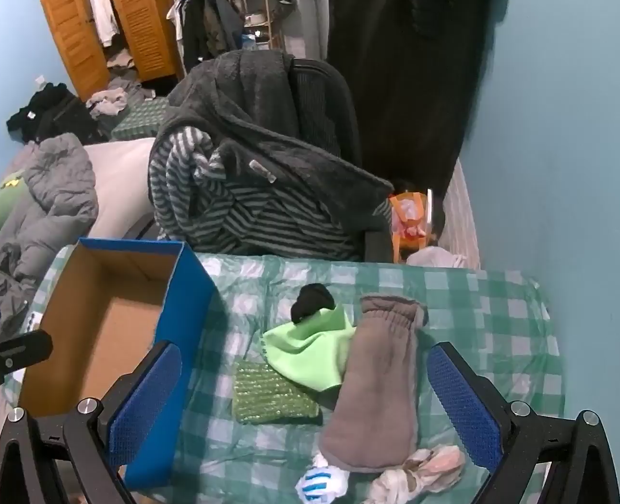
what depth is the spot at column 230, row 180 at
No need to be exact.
56 cm.
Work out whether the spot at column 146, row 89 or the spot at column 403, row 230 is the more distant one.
The spot at column 146, row 89.
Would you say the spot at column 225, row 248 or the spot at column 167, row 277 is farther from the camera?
The spot at column 225, row 248.
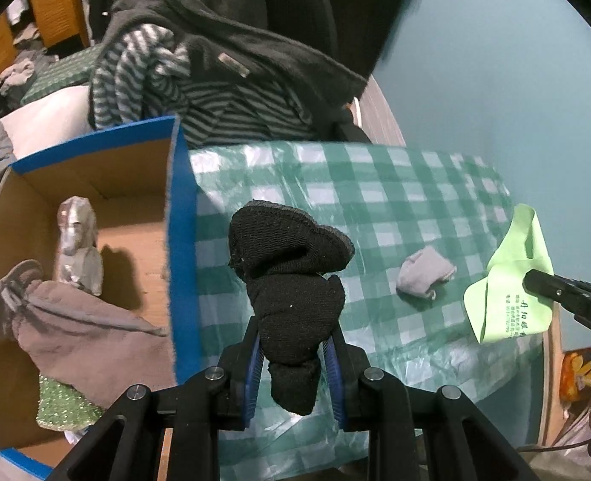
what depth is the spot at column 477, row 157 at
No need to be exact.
41 cm.
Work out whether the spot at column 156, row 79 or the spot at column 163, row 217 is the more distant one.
The spot at column 156, row 79.
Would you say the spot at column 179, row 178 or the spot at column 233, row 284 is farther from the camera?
The spot at column 233, row 284.
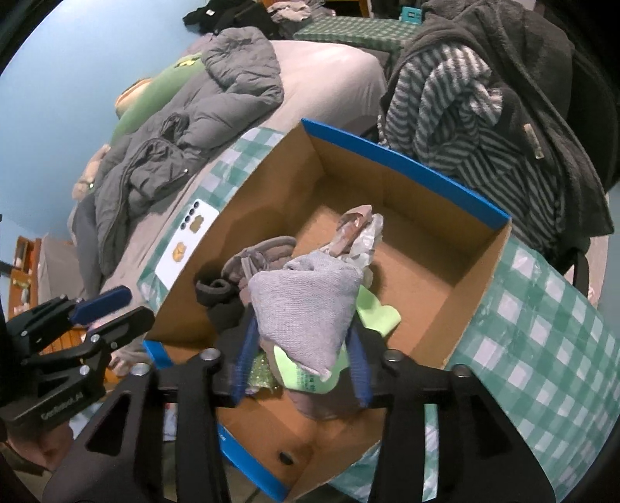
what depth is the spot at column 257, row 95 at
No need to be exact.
73 cm.
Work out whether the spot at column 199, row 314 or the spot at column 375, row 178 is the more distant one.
The spot at column 199, row 314.
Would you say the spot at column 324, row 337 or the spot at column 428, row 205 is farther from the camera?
The spot at column 428, row 205.
